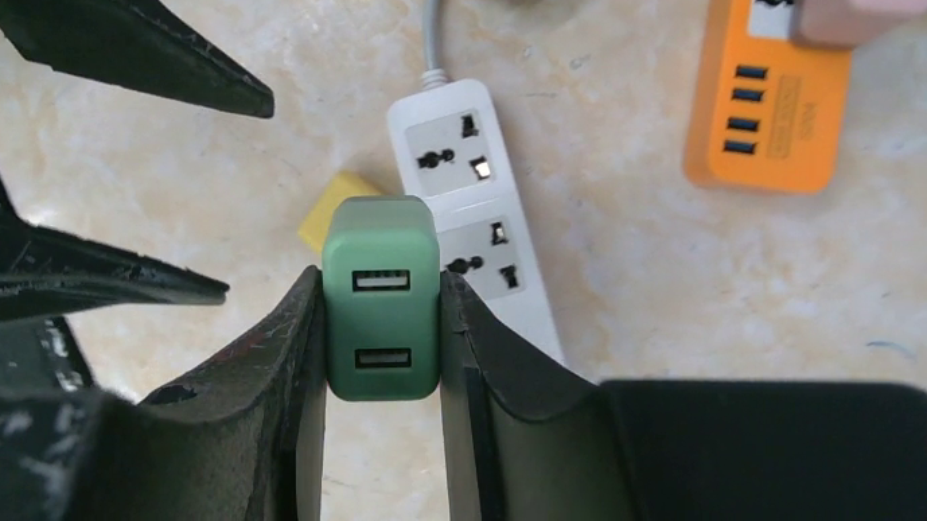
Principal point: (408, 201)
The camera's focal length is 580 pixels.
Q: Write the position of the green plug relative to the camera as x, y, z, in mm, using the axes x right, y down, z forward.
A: (-6, 9, 124)
